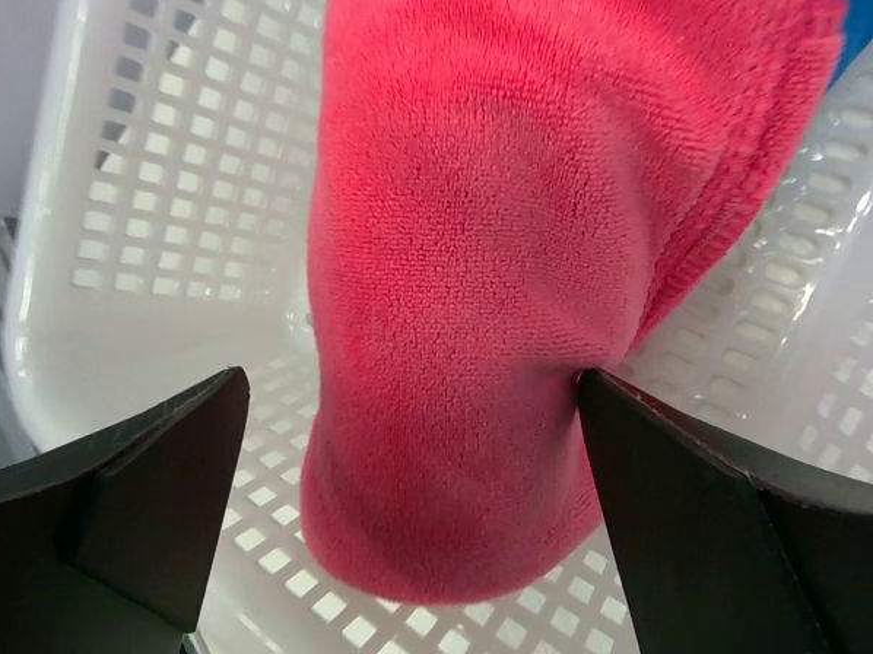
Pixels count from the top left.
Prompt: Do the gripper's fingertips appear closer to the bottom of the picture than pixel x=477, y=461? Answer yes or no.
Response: No

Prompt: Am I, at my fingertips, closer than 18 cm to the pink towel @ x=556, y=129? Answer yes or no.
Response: Yes

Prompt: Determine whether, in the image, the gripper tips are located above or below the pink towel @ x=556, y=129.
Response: Below

